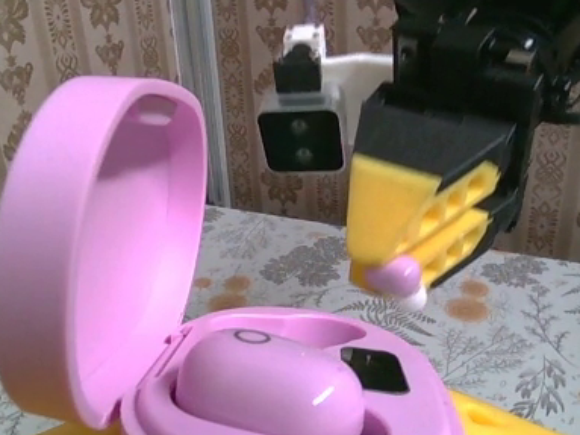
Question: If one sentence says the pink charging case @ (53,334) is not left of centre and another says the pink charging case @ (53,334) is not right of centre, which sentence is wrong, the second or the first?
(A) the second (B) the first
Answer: B

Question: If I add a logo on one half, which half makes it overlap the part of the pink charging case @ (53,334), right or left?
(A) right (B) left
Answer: B

